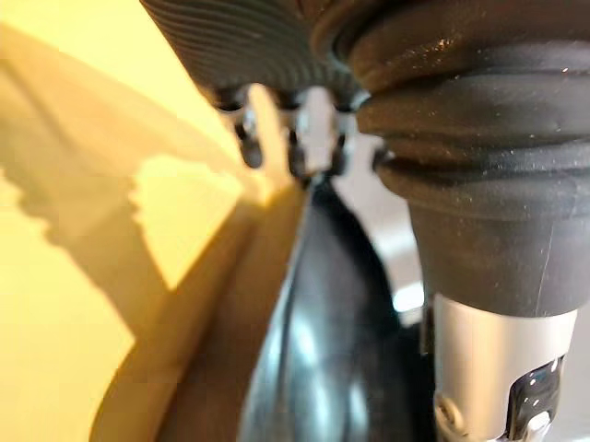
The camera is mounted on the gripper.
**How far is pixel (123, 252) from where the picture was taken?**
0.141 meters from the camera.

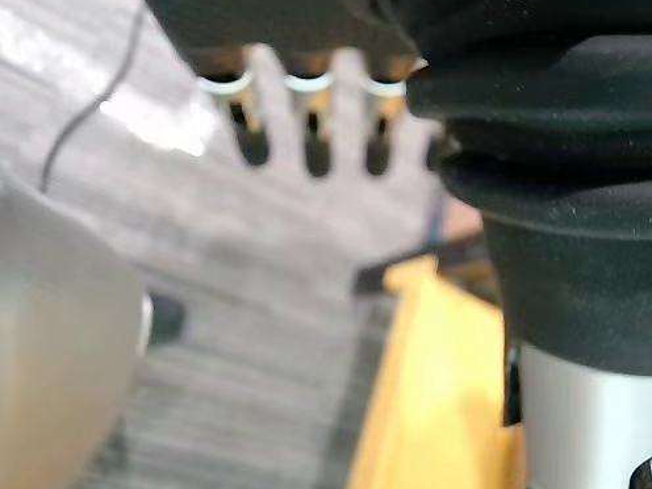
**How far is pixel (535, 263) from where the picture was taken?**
0.061 meters from the camera.

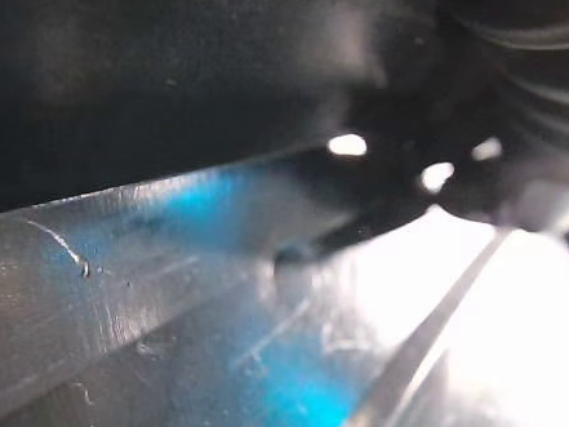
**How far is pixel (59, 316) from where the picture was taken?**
0.063 meters from the camera.

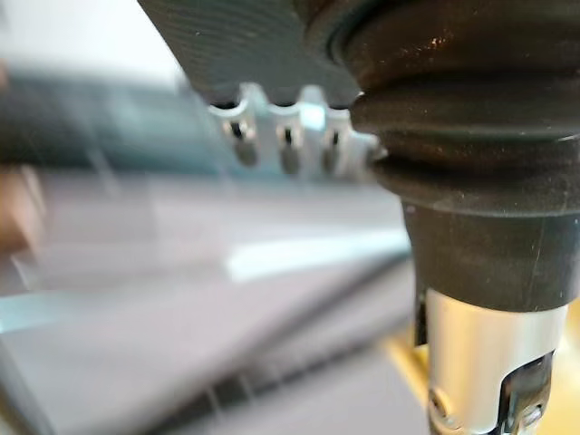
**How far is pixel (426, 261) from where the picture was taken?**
0.065 meters from the camera.

